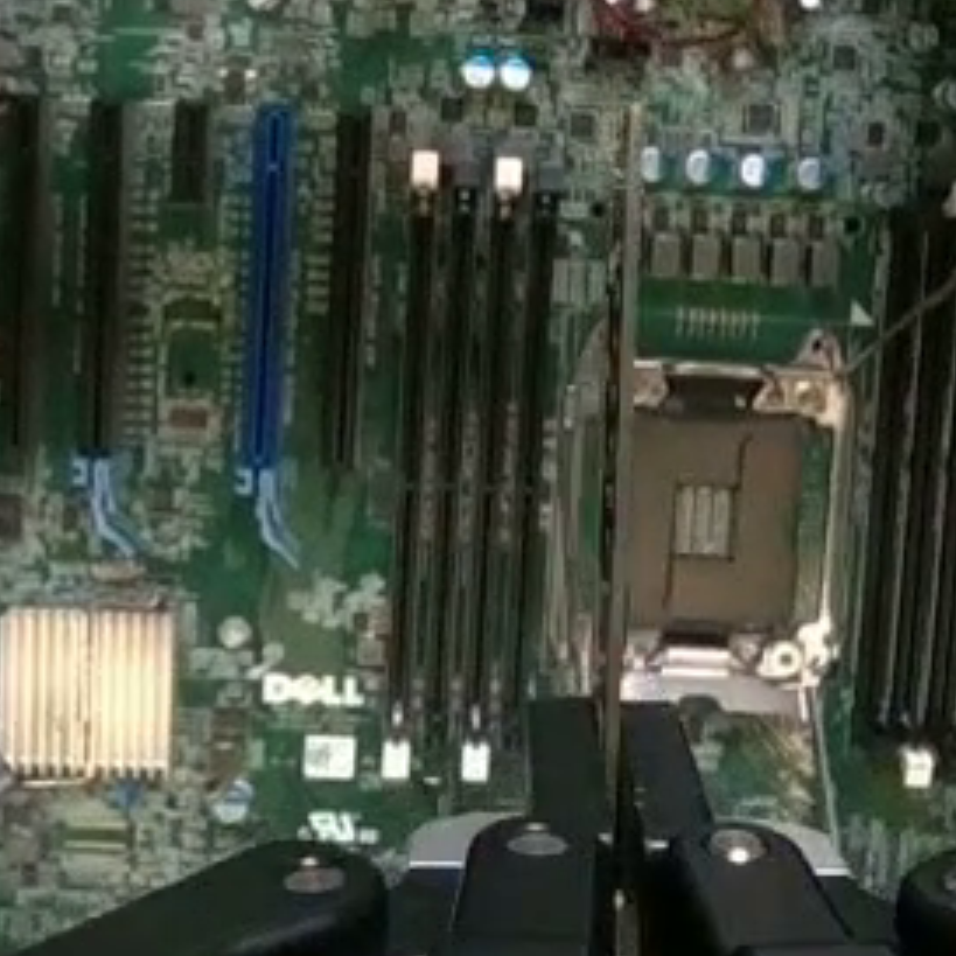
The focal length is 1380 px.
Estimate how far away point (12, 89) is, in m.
0.347
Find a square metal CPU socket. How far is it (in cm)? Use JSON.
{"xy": [723, 537], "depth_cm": 36.6}
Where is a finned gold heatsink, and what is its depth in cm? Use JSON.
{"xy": [82, 684], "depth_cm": 35.8}
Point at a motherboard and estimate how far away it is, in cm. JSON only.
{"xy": [183, 299], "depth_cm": 35.4}
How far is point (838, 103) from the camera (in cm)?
35.8
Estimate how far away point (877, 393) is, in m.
0.364
